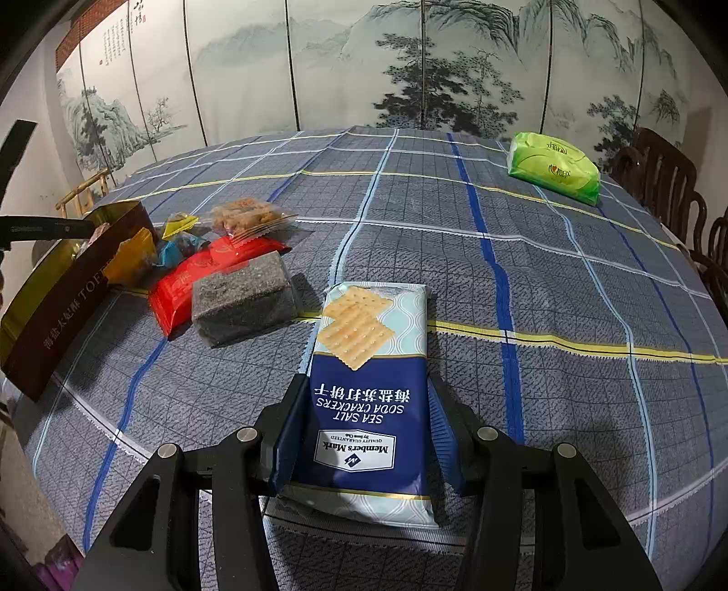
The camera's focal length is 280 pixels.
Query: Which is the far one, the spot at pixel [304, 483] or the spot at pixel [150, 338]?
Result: the spot at pixel [150, 338]
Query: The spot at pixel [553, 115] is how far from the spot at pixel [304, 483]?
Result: 1283 millimetres
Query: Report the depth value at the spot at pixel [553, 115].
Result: 711 millimetres
